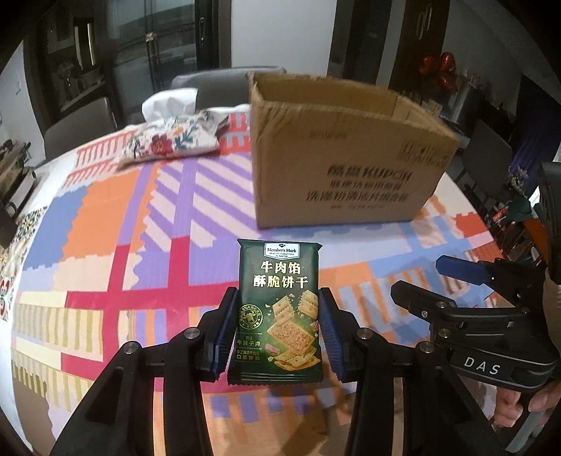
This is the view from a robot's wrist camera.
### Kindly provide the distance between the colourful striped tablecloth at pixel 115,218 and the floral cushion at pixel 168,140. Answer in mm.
~159 millimetres

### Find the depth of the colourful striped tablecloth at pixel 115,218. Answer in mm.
~259 millimetres

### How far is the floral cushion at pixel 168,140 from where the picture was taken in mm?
~311 millimetres

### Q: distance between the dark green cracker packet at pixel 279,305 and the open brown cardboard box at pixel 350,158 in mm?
~144 millimetres

